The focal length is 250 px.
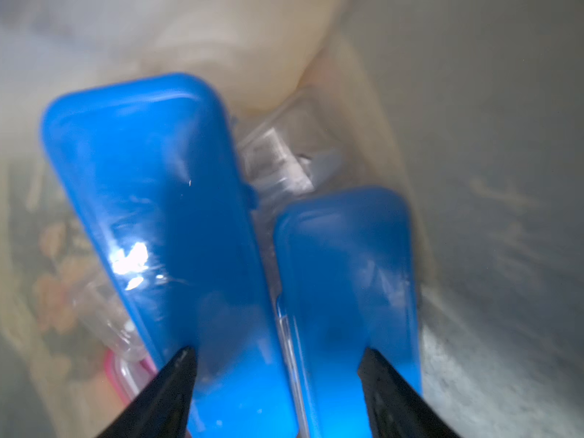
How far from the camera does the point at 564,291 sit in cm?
9.9

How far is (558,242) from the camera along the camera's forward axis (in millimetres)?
97

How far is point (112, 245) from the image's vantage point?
0.080 metres

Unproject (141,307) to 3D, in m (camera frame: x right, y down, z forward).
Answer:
(-0.055, 0.030, 0.087)

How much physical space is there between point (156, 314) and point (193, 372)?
2.4 centimetres

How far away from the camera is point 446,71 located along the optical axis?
107 mm

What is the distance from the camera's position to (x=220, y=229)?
8.5 cm

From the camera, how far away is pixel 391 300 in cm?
9.9

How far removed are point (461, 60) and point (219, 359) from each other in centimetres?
15.0

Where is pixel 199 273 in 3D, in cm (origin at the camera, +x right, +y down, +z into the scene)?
(-3.4, 1.8, 8.7)

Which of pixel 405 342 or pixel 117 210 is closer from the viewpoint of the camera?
pixel 117 210

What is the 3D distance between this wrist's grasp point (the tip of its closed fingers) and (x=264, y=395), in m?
0.021

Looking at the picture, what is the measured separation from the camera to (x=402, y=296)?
10.0 centimetres

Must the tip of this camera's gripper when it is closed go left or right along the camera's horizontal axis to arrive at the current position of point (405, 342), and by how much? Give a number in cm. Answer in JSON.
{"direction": "right", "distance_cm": 5.0}

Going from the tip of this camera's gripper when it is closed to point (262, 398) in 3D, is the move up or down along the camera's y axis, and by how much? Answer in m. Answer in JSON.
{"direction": "down", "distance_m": 0.020}

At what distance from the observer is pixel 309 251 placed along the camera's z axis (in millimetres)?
91

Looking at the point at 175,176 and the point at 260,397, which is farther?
the point at 260,397

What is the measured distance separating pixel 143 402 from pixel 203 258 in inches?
1.60

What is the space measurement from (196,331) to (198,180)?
53 mm

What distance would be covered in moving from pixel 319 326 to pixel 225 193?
60 mm

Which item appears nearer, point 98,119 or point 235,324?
point 98,119

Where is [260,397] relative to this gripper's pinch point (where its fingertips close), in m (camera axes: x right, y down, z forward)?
(-0.010, 0.019, 0.007)

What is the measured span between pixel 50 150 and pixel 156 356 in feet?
0.244

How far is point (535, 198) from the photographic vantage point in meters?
0.099

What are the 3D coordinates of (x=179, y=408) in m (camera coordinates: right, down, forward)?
(-0.037, 0.058, 0.079)
